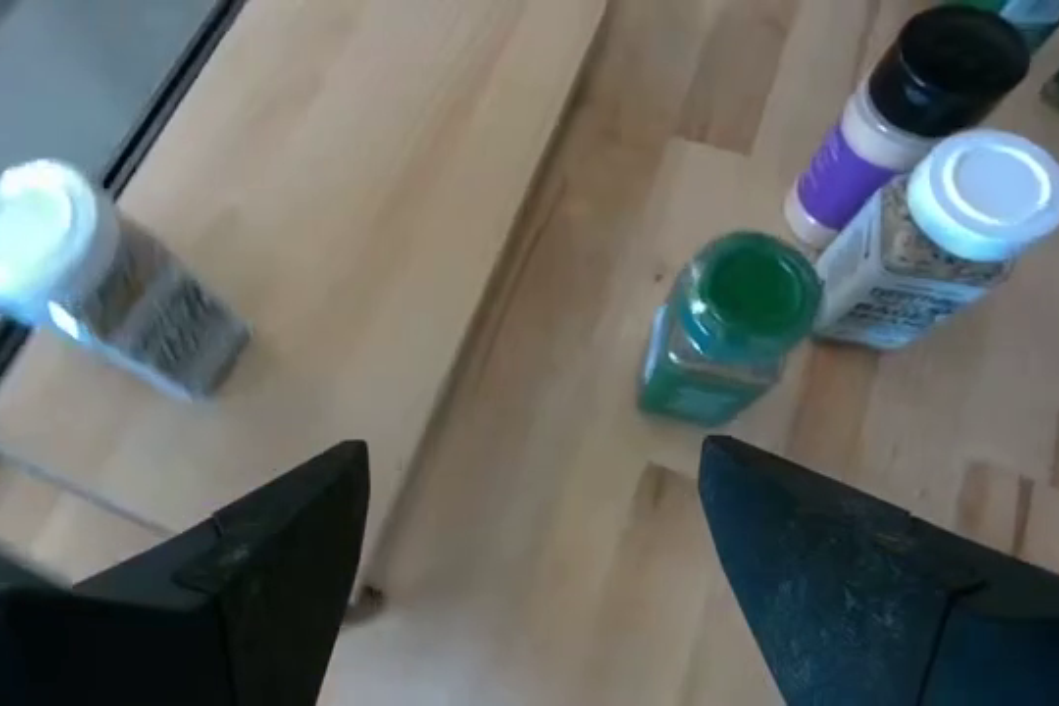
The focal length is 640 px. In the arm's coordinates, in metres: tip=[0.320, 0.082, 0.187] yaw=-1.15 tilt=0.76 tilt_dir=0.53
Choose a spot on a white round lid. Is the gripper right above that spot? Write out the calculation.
White round lid: at (989, 185)
Spot straight below the gripper: (538, 568)
Error right in the picture ≈ 0.148 m
Error up in the picture ≈ 0.103 m
Picture right, in the arm's axes = (cos(yaw), sin(yaw)) = (cos(-1.15), sin(-1.15)) = (0.408, -0.913)
Picture up, in the arm's axes = (-sin(yaw), cos(yaw)) = (0.913, 0.408)
Move = error right × picture right + error up × picture up = 0.148 × (0.408, -0.913) + 0.103 × (0.913, 0.408) = (0.154, -0.093) m
New position = tip + move = (0.320, 0.082) + (0.154, -0.093) = (0.474, -0.011) m
Distance to move = √(0.154² + (-0.093)²) = 0.180 m
Lined up (within 0.02 m)? 0.180 ≥ 0.02, so no
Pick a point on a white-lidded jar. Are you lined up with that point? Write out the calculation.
White-lidded jar: at (928, 246)
Spot straight below the gripper: (538, 568)
Error right in the picture ≈ 0.137 m
Error up in the picture ≈ 0.092 m
Picture right, in the arm's axes = (cos(yaw), sin(yaw)) = (cos(-1.15), sin(-1.15)) = (0.408, -0.913)
Picture up, in the arm's axes = (-sin(yaw), cos(yaw)) = (0.913, 0.408)
Move = error right × picture right + error up × picture up = 0.137 × (0.408, -0.913) + 0.092 × (0.913, 0.408) = (0.140, -0.088) m
New position = tip + move = (0.320, 0.082) + (0.140, -0.088) = (0.460, -0.006) m
Distance to move = √(0.140² + (-0.088)²) = 0.165 m
Lined up (within 0.02 m)? 0.165 ≥ 0.02, so no
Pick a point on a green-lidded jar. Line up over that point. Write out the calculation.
Green-lidded jar: at (736, 312)
Spot straight below the gripper: (538, 568)
Error right in the picture ≈ 0.068 m
Error up in the picture ≈ 0.069 m
Picture right, in the arm's axes = (cos(yaw), sin(yaw)) = (cos(-1.15), sin(-1.15)) = (0.408, -0.913)
Picture up, in the arm's axes = (-sin(yaw), cos(yaw)) = (0.913, 0.408)
Move = error right × picture right + error up × picture up = 0.068 × (0.408, -0.913) + 0.069 × (0.913, 0.408) = (0.091, -0.034) m
New position = tip + move = (0.320, 0.082) + (0.091, -0.034) = (0.411, 0.048) m
Distance to move = √(0.091² + (-0.034)²) = 0.097 m
Lined up to begin with (within 0.02 m)? 0.097 ≥ 0.02, so no
